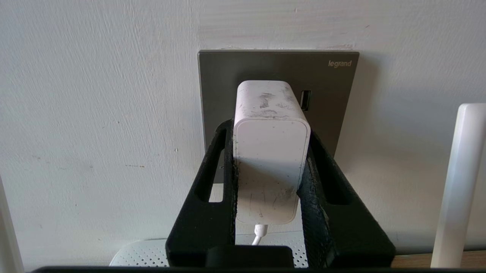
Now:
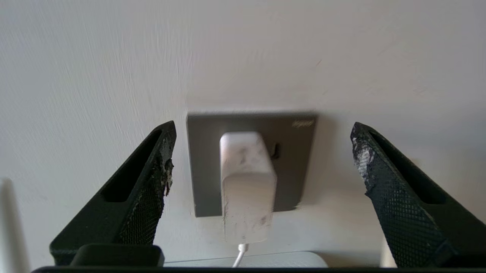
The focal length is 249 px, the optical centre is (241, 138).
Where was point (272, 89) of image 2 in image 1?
[303, 18]
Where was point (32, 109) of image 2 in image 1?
[14, 40]
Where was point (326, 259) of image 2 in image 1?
hidden
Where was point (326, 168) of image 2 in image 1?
[364, 126]
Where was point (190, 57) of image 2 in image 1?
out of view
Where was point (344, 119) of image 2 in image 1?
[390, 61]
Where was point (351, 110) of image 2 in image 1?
[399, 50]
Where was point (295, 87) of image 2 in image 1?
[332, 15]
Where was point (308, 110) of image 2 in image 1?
[346, 47]
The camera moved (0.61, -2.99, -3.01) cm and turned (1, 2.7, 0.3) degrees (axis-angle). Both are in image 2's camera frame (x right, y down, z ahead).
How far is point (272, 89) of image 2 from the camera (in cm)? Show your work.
Match in image 1: (303, 18)
Lens distortion: small
Without the rotation = (303, 18) rotated by (-1, -2.7, -0.3) degrees = (290, 24)
Disparity in y = 24 - 89 = -65 px
Pixels from centre = 24 - 138 = -114 px
Depth = (focal length × move down - pixels from centre × move ahead) / disparity = (249 × (-2.99) - (-114) × (-3.01)) / (-65) = (-744.51 - 343.14) / (-65) = -1087.65 / (-65) = 16.7 cm
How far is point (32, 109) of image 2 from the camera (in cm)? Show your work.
Match in image 1: (14, 40)
Lens distortion: small
Without the rotation = (14, 40) rotated by (-1, -2.7, -0.3) degrees = (-7, 42)
Disparity in y = 42 - 109 = -67 px
Pixels from centre = 42 - 138 = -96 px
Depth = (focal length × move down - pixels from centre × move ahead) / disparity = (249 × (-2.99) - (-96) × (-3.01)) / (-67) = (-744.51 - 288.96) / (-67) = -1033.47 / (-67) = 15.4 cm
